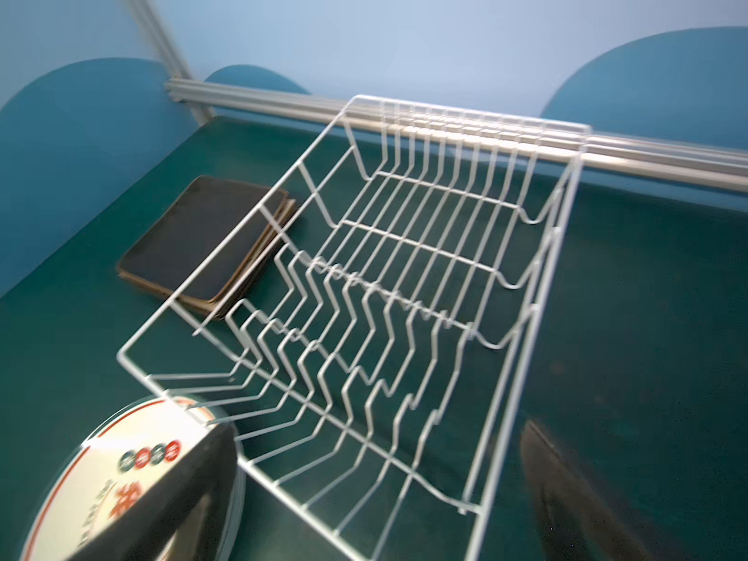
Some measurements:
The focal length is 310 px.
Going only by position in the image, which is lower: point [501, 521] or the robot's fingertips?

In the image, point [501, 521] appears lower than the robot's fingertips.

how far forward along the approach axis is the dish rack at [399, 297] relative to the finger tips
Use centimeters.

Roughly 27.2 cm ahead of the tips.

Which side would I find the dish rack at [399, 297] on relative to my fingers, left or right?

It's right for the dish rack at [399, 297].

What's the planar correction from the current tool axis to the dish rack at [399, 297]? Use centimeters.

Shift 3.3 cm to the right and 12.3 cm down.

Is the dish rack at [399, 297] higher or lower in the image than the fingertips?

The dish rack at [399, 297] is higher in the image.

